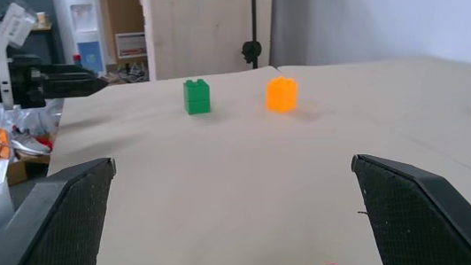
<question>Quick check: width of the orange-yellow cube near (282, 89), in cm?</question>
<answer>about 4.3 centimeters</answer>
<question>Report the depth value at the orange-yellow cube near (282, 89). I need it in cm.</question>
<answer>about 48.8 centimeters</answer>
